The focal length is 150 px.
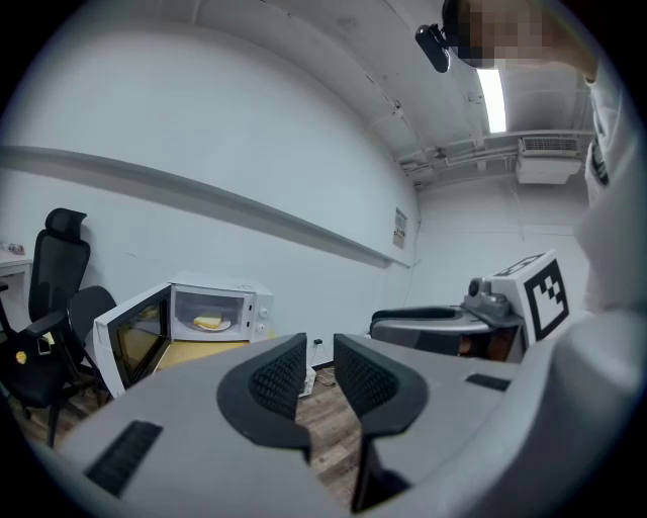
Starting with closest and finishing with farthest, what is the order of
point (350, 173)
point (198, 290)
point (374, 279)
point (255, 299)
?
1. point (198, 290)
2. point (255, 299)
3. point (350, 173)
4. point (374, 279)

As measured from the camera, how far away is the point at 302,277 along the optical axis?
4.432 ft

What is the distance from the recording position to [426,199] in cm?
272.5

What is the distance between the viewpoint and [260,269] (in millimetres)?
1105

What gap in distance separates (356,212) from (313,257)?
0.649 metres

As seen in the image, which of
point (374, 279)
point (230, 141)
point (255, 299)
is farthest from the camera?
point (374, 279)

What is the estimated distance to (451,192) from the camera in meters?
2.314

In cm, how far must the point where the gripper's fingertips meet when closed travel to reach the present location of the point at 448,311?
13.4

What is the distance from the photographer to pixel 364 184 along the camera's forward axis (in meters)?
1.634

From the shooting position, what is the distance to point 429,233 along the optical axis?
8.430 ft

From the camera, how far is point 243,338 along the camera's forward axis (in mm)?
615

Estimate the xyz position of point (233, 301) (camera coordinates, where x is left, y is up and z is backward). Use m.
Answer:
(0.534, -0.256, -0.812)

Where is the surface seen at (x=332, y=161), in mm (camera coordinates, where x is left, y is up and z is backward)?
(-84, 932, -1313)

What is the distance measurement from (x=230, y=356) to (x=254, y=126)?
1.340 m

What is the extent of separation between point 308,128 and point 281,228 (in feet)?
3.104

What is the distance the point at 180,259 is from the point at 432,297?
10.580 ft

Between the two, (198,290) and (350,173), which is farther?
(350,173)

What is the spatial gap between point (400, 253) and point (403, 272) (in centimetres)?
46.8

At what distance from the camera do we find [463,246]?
204.3cm

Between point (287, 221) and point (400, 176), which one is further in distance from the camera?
point (400, 176)

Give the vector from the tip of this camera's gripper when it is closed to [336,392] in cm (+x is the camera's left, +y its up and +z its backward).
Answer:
(-11.7, -124.4, -109.7)

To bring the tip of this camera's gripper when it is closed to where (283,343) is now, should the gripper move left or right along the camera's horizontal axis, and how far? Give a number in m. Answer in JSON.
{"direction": "left", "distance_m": 0.034}

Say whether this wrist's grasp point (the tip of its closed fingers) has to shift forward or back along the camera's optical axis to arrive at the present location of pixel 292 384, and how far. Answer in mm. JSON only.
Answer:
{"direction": "back", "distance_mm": 28}

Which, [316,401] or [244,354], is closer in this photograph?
[244,354]

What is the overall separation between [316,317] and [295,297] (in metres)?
0.336

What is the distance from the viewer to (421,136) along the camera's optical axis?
162.0 cm

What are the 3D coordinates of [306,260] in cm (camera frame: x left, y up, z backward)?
(14.9, -1.5, -137.1)
